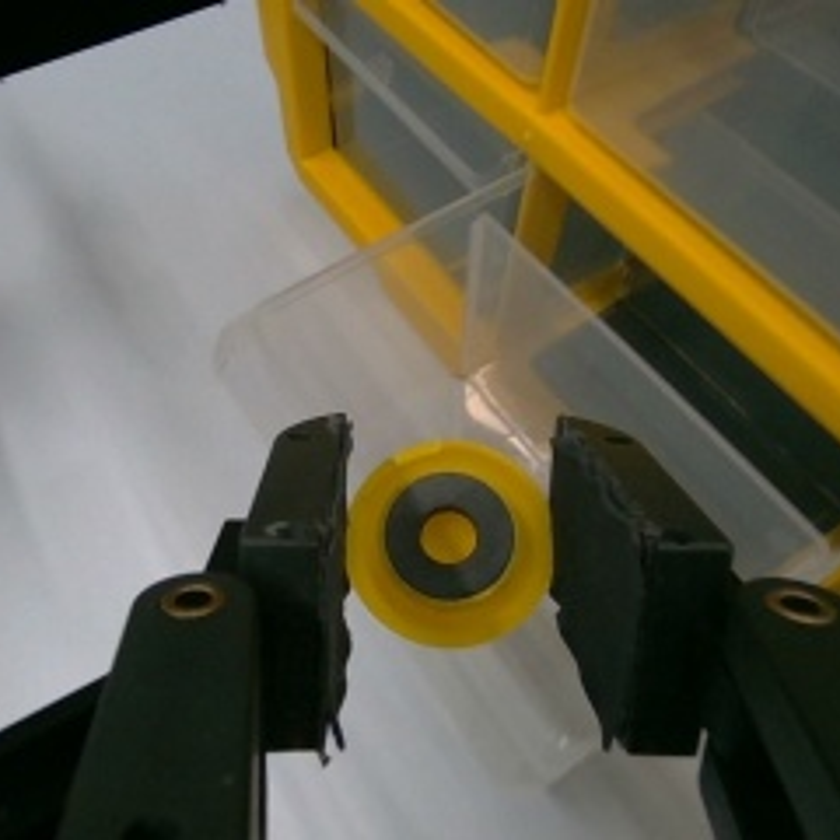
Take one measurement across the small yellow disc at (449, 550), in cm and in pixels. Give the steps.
Real span ≈ 2.3 cm
Edge pixels: (449, 442), (449, 645)
Apparent span = 645 - 442 = 203 px
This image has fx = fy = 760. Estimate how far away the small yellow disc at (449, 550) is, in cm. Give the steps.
Depth = focal length × real span / apparent span = 760 × 2.3 / 203 = 8.6 cm
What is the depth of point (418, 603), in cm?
8.6
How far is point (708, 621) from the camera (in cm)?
6.9
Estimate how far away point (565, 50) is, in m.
0.172
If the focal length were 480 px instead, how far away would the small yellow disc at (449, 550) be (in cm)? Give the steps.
Depth = focal length × real span / apparent span = 480 × 2.3 / 203 = 5.4 cm
